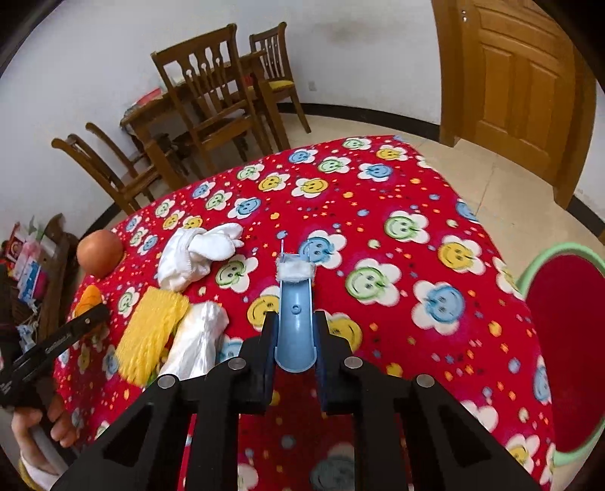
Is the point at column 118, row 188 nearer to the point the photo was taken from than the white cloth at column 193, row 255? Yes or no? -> No
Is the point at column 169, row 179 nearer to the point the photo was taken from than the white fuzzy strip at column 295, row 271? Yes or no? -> No
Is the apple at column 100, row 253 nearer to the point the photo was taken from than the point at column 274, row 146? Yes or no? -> Yes
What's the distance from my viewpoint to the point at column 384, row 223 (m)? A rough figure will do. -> 0.18 meters or so.
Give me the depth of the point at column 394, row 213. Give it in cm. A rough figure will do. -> Looks like 19 centimeters.
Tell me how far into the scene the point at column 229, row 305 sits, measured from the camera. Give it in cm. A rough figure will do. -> That's 17 centimeters.
